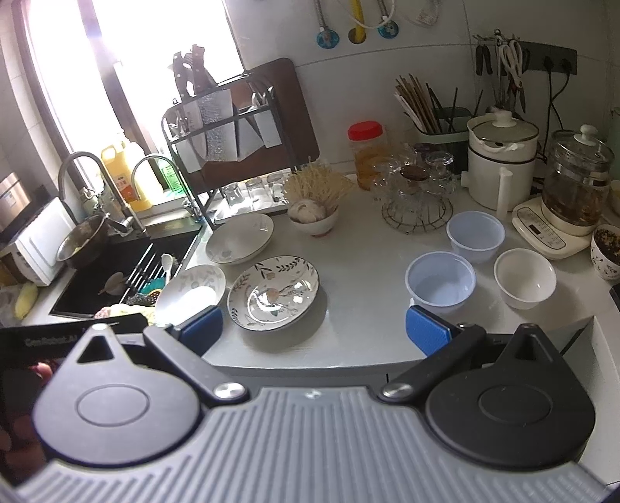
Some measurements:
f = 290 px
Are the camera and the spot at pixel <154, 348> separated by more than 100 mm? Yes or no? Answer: No.
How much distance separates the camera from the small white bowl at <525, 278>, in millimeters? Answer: 414 mm.
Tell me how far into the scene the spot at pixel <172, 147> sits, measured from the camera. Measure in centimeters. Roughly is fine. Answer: 65 cm.
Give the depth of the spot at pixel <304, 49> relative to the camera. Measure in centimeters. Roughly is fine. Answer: 62 cm.
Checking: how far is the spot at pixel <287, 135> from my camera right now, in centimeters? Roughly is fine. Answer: 71 cm.
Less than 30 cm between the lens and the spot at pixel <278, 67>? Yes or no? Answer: No.
